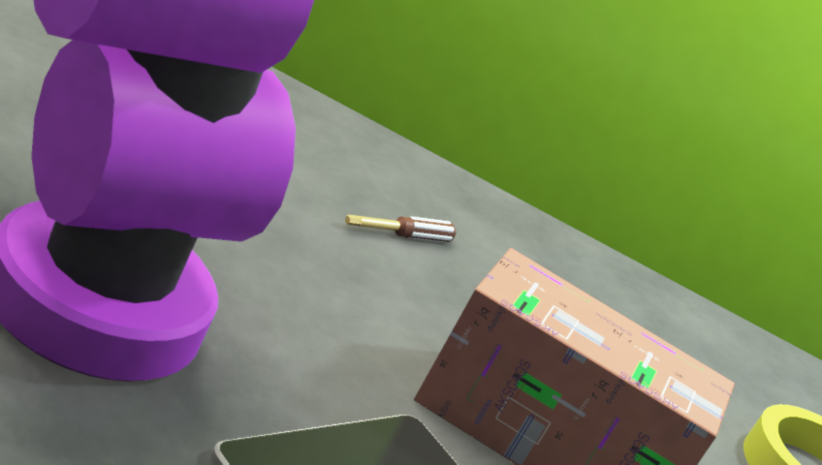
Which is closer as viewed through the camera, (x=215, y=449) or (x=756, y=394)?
(x=215, y=449)

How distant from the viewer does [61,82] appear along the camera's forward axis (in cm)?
76.0

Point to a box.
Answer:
(569, 378)

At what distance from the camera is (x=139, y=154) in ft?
2.360

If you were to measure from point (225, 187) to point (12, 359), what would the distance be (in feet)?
0.459

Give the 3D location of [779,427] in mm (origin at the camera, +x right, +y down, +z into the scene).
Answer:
(255, 135, 1039)

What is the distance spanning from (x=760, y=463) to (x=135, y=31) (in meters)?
0.540

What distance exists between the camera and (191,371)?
820mm

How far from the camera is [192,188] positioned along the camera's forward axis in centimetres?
74.4

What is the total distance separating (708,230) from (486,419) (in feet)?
1.944

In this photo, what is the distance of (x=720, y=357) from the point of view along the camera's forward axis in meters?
1.124

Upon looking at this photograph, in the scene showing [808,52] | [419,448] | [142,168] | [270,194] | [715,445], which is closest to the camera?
[142,168]

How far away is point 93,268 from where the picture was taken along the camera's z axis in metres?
0.774

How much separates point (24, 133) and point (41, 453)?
30.2 centimetres

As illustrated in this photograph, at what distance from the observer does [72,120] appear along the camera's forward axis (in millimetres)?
746

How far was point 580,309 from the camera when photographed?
891mm

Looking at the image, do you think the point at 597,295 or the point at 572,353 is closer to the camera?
the point at 572,353

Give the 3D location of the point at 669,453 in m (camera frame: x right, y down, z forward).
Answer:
(0.145, 0.125, 0.848)
